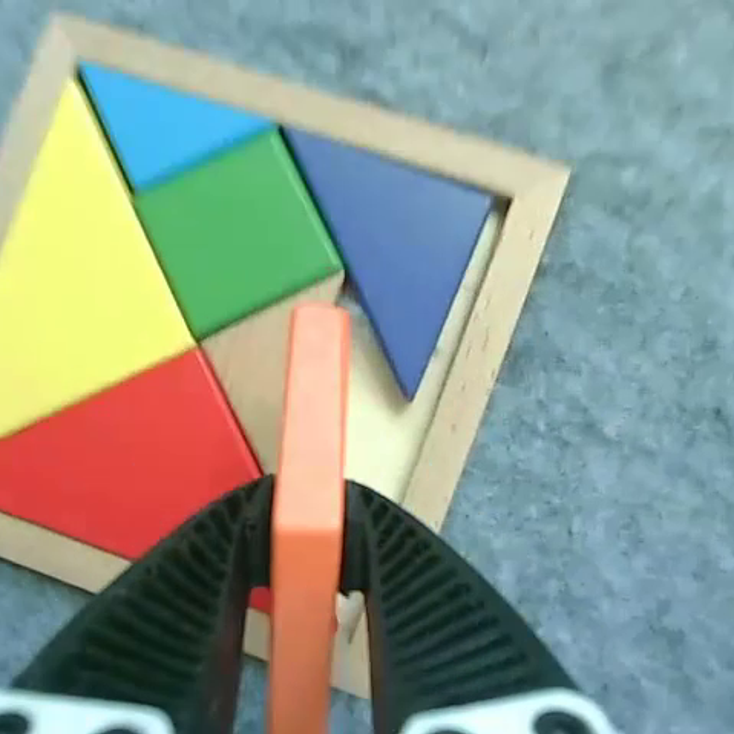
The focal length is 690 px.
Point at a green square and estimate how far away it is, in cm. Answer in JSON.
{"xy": [236, 233], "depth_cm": 15.0}
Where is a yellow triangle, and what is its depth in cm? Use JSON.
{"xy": [77, 313], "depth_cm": 15.4}
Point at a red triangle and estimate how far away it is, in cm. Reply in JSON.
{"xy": [111, 471], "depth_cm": 15.0}
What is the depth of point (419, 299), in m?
0.145
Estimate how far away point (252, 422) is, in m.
0.148
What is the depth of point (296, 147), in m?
0.150
